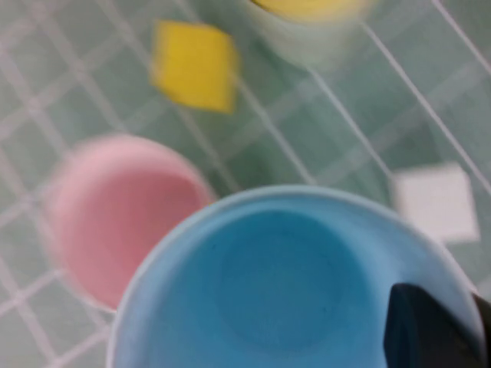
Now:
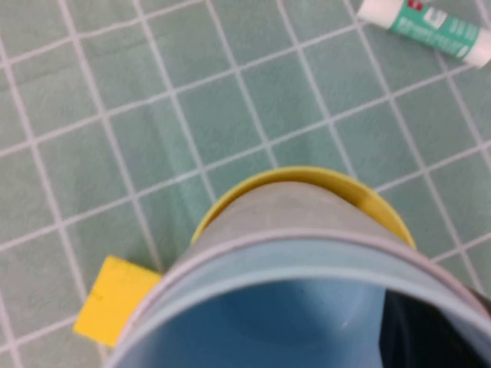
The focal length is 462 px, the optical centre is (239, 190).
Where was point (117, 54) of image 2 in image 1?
out of view
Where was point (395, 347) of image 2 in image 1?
on the gripper
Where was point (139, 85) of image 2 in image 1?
out of view
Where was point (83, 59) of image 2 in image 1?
out of view
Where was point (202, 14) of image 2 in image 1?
out of view
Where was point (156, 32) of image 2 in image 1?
out of view
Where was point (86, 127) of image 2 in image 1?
out of view
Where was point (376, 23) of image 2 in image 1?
out of view
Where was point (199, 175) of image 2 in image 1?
out of view
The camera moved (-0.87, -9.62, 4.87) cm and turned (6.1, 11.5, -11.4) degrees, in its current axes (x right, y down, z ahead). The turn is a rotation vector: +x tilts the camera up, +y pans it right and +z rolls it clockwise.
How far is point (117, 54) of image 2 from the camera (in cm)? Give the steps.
Match in image 1: out of view, so can't triangulate
Depth by eye ≈ 28.7 cm
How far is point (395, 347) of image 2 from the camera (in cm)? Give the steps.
Match in image 1: it moves with the camera, so can't triangulate
Depth by eye ≈ 10.2 cm
